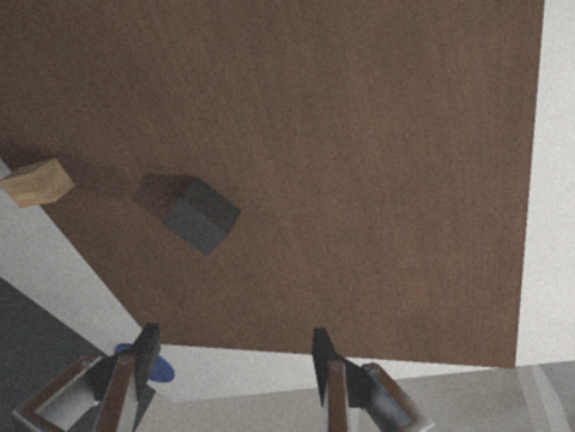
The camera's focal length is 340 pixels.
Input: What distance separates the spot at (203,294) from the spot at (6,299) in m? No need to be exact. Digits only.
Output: 0.43
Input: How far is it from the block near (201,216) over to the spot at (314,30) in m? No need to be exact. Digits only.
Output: 0.15
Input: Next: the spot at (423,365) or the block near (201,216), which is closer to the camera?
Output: block near (201,216)
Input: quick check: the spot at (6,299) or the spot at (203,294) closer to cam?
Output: spot at (203,294)
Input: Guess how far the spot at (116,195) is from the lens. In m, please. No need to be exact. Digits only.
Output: 0.31
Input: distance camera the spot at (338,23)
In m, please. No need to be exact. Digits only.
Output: 0.19
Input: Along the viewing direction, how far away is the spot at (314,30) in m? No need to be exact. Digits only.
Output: 0.19
